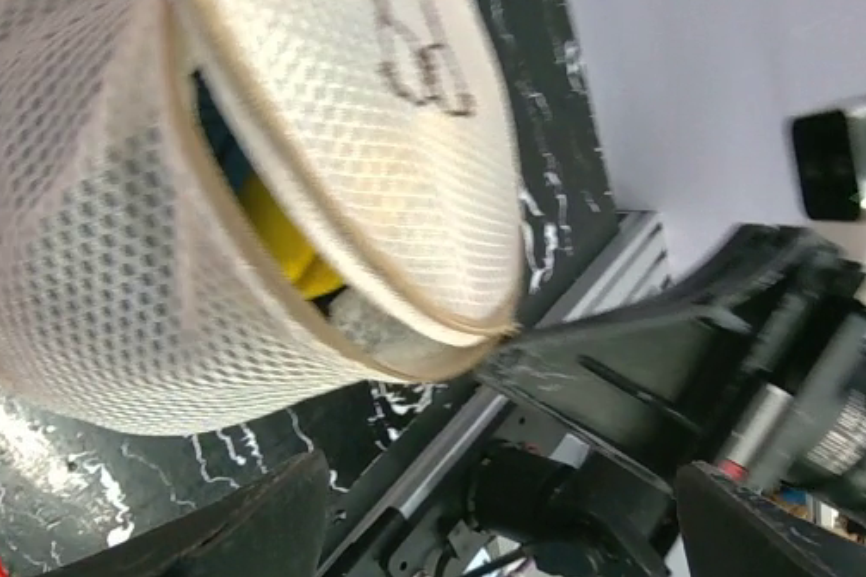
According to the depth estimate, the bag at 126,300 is 17 cm from the camera.
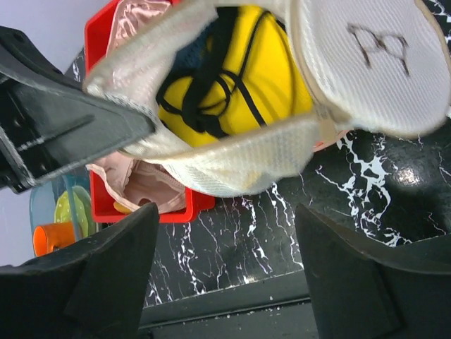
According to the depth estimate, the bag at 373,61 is 18 cm from the camera.
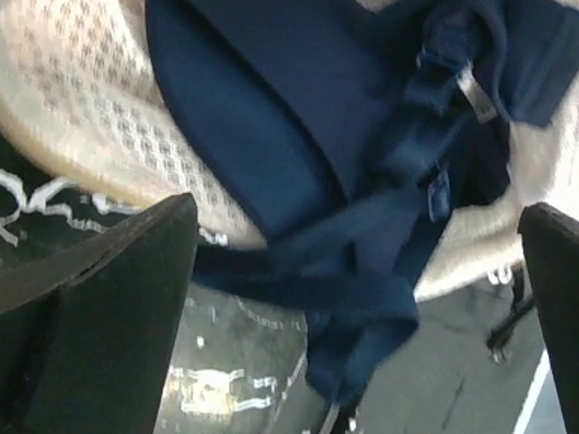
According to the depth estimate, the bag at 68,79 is 16 cm from the camera.
